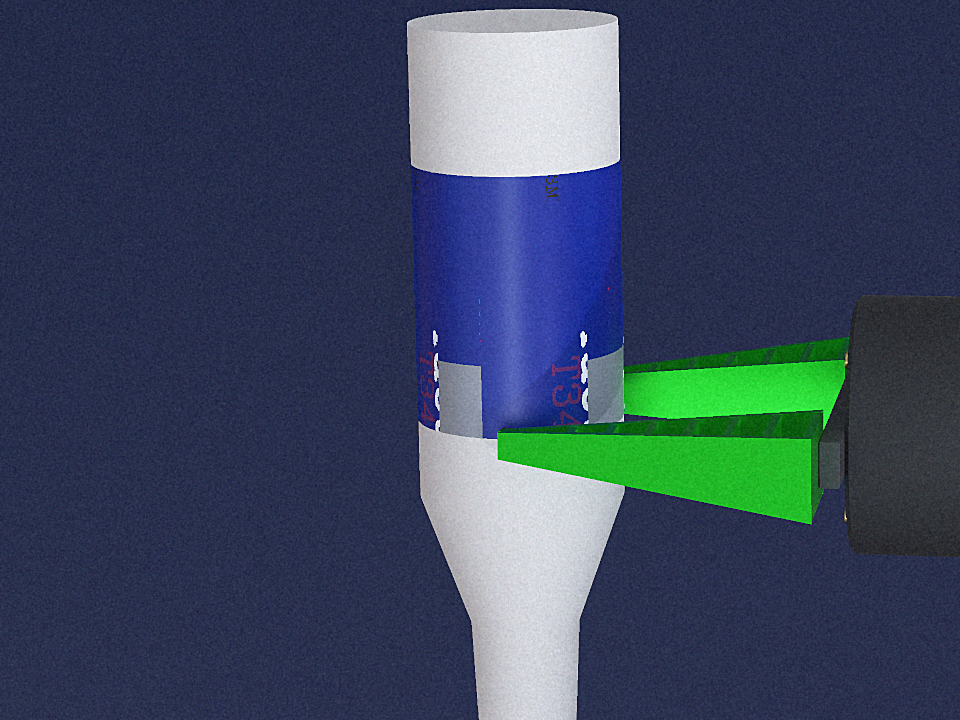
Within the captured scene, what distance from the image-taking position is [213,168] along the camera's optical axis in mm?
1987

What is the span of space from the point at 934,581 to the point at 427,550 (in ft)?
0.92

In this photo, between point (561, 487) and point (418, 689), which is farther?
point (418, 689)

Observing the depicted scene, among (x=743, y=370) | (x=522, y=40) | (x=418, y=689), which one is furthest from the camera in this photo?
(x=418, y=689)

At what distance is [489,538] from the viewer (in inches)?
36.56

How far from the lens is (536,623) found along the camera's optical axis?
943mm

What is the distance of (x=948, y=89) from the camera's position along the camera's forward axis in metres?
2.00

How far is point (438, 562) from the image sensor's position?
1802mm

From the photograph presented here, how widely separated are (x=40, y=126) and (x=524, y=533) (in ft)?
3.75

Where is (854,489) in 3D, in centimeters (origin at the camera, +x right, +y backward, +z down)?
(10.3, -89.6, 3.6)

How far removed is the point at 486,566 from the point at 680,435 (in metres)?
0.08

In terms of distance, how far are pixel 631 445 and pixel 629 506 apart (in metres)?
0.93

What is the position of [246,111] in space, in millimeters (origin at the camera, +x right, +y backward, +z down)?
(-145, -2015, -154)

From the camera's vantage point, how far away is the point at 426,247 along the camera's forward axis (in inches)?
36.26

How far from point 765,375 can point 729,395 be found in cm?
1.2

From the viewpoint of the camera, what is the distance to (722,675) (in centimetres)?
174.9

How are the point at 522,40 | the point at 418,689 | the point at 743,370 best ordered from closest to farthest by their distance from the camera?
the point at 522,40 < the point at 743,370 < the point at 418,689

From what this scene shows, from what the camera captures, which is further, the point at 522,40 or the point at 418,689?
the point at 418,689

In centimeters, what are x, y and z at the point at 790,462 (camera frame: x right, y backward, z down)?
(8.3, -86.8, 2.7)

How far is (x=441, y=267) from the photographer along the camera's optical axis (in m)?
0.92

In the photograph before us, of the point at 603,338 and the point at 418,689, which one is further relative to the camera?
the point at 418,689

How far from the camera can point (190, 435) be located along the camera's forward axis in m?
1.86

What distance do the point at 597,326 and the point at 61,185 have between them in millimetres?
1106
